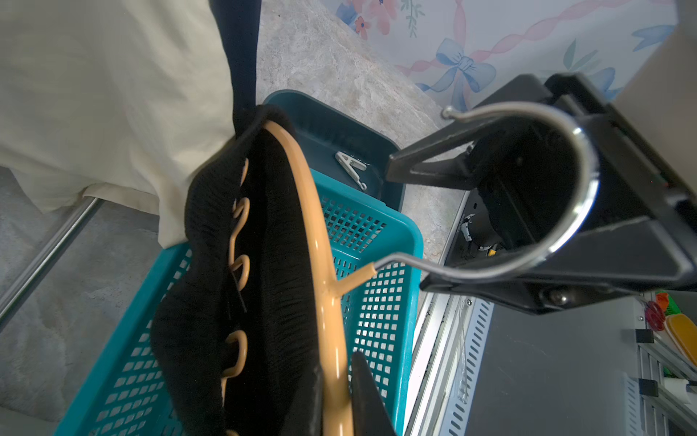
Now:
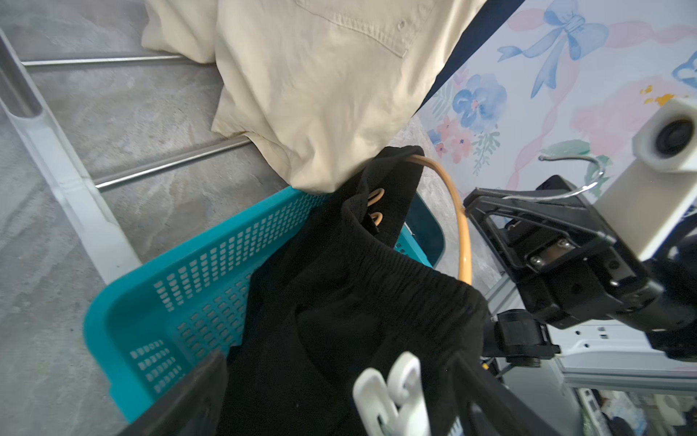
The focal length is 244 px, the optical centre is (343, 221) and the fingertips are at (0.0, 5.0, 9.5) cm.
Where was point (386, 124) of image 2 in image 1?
[196, 114]
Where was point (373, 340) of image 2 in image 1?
out of view
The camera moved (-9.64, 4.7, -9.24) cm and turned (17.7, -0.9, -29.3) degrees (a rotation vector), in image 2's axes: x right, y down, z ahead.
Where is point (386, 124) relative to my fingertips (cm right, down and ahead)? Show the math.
In image 1: (196, 114)
Lens distortion: small
Corrected for the turn = (196, 114) rotated by (-17.7, 0.9, 29.3) degrees = (262, 144)
Shift in x = 262 − 386 = -124 px
Pixels from centre = 262 − 343 = -81 px
Depth = (focal length × move right − pixels from centre × move ahead) / shift = (244 × (-9.64) − (-81) × (-9.24)) / (-124) = (-2352.16 − 748.44) / (-124) = -3100.6 / (-124) = 25.0 cm
Right of the camera ≈ 4.4 cm
Down from the camera ≈ -9.4 cm
Offset = (right, down, depth) − fingertips = (4.4, -9.4, 25.0) − (0.0, 5.0, 9.5) = (4.4, -14.4, 15.5) cm
Would the fingertips close on that exact spot? no
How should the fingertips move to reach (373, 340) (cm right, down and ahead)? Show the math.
In image 1: out of view, so can't triangulate
Estimated depth ≈ 14.4 cm
Right of the camera ≈ 1.8 cm
Down from the camera ≈ 6.6 cm
Offset = (right, down, depth) − fingertips = (1.8, 6.6, 14.4) − (0.0, 5.0, 9.5) = (1.8, 1.6, 4.9) cm
Would the fingertips close on that exact spot? no
